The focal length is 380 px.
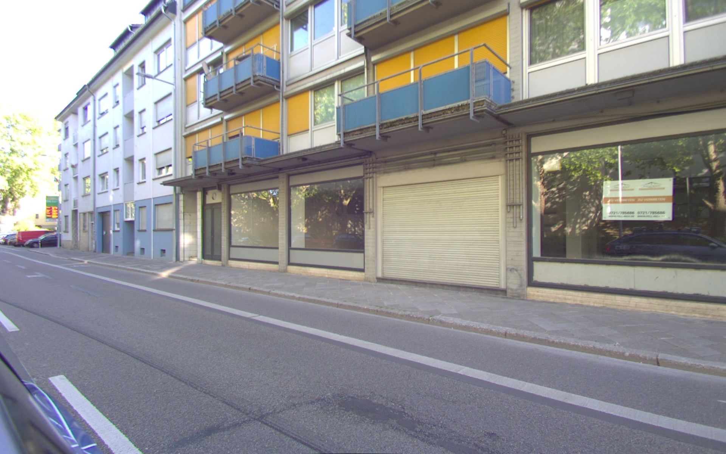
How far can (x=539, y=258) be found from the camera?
25.1ft

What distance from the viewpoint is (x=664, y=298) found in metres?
6.34

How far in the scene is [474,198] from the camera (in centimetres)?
864

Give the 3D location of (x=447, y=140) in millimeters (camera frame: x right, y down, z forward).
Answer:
(2134, -1956, 8973)

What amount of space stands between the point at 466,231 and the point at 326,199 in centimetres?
1217

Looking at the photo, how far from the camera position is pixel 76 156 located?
34356 millimetres

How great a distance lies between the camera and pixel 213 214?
1667 cm

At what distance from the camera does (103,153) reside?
28801 millimetres

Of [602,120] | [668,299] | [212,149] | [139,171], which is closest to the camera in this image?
[668,299]

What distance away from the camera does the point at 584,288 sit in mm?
7146

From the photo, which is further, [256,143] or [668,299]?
[256,143]

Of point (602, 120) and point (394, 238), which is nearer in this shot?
point (602, 120)

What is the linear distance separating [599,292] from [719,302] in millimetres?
1596

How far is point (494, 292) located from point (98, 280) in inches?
500

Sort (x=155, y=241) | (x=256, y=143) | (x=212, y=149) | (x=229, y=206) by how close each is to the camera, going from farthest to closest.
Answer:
(x=155, y=241)
(x=229, y=206)
(x=212, y=149)
(x=256, y=143)

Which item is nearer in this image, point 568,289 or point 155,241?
point 568,289

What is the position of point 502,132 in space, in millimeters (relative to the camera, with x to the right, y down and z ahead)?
(3111, -1926, 8077)

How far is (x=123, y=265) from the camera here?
1861 centimetres

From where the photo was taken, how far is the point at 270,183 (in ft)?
45.4

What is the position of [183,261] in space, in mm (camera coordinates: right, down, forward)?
(-8479, 1690, 18357)

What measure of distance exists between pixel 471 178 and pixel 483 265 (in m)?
1.95

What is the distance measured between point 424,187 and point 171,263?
46.9 ft

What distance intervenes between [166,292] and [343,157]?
615cm
